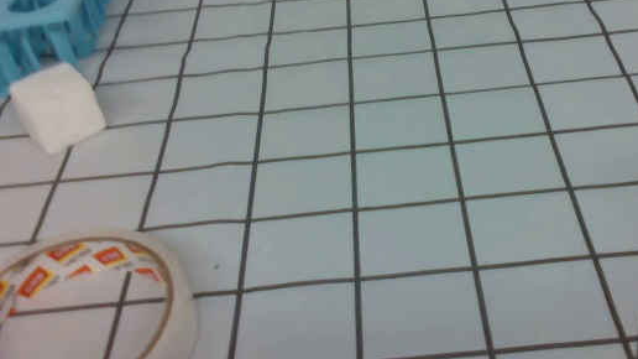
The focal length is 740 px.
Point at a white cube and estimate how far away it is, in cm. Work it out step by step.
Position in the image: (56, 104)
Edges: (41, 71), (75, 143)
Size in pixels = sqrt((75 - 41)**2 + (143 - 71)**2) = 80 px
Actual size ~ 3.5 cm
Depth = focal length * actual size / size in pixels = 740 * 3.5 / 80 = 32.4 cm
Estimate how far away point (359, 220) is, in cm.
29.9
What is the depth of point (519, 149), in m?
0.325
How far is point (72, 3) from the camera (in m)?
0.359
